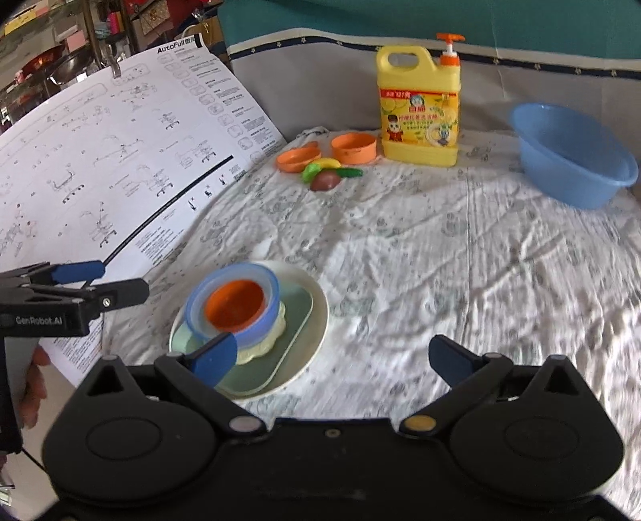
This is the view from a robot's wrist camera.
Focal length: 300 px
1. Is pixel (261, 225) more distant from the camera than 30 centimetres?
Yes.
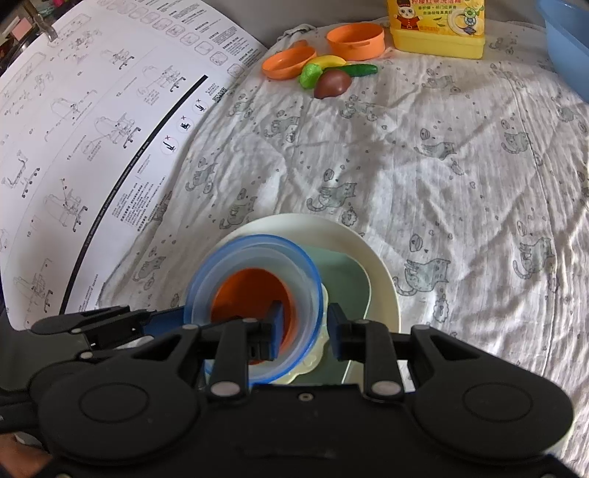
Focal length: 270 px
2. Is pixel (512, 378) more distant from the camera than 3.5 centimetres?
Yes.
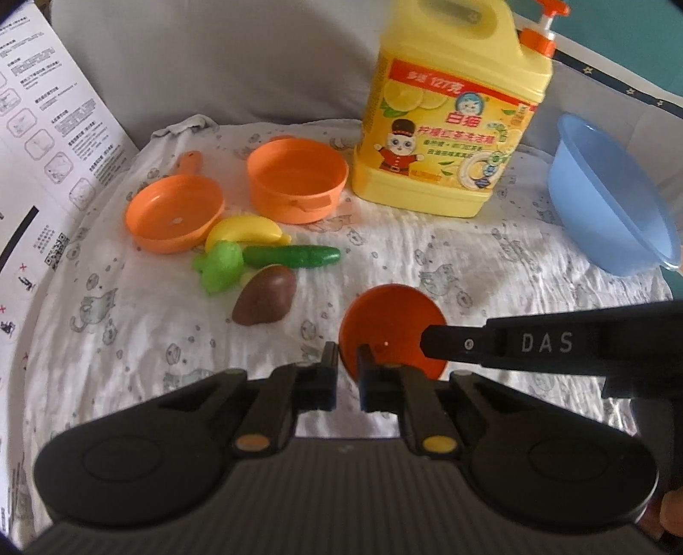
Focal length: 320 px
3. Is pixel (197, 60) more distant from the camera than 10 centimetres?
Yes.
